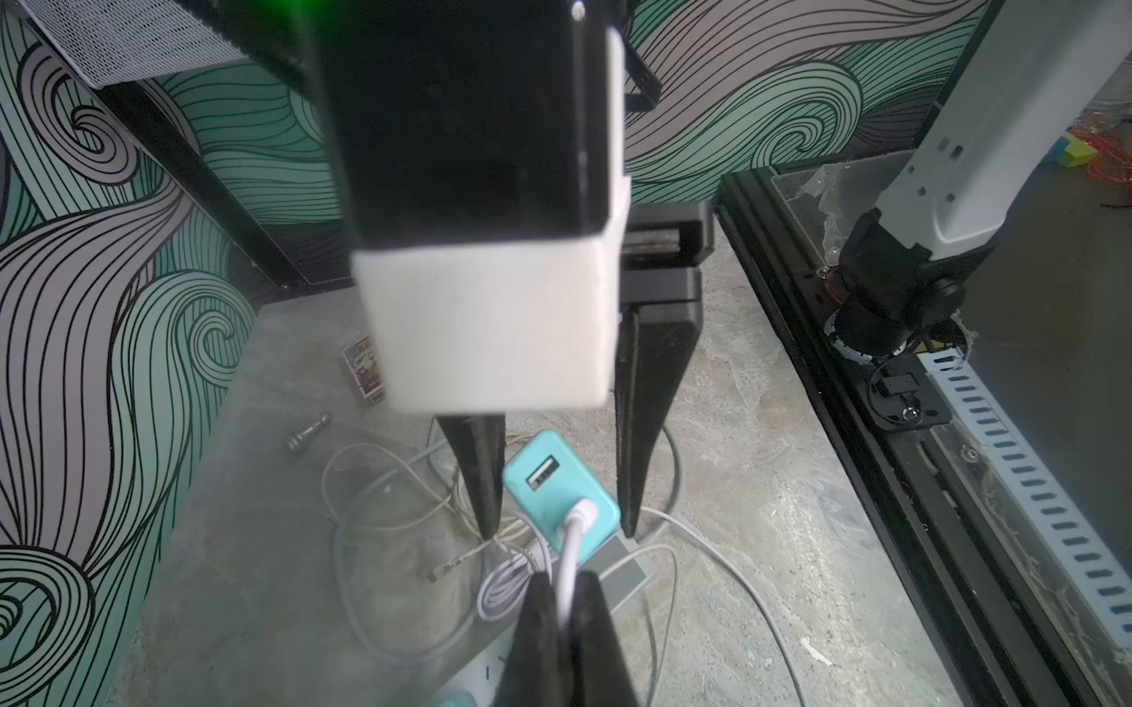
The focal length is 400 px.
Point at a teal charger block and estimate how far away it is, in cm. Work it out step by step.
Position in the image: (548, 479)
Edges: (532, 521), (591, 472)
Span in the image = sqrt((591 - 532)^2 + (521 - 472)^2) = 77 px
True span: about 2.4 cm
Distance = focal length * true span / span in the image = 400 * 2.4 / 77 = 12.5 cm
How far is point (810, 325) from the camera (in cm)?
44.7
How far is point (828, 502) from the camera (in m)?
0.36
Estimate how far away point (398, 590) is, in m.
0.37
